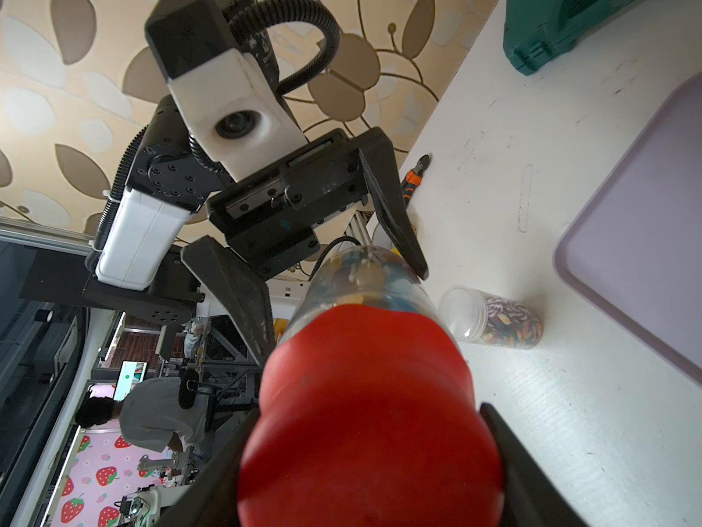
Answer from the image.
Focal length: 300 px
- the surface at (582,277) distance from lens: 12.2 in
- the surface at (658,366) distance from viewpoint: 9.8 in
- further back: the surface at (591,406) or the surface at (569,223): The surface at (569,223)
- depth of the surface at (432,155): 22.7 in
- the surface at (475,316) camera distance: 11.4 in
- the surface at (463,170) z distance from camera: 19.5 in
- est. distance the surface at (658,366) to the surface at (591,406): 2.6 in
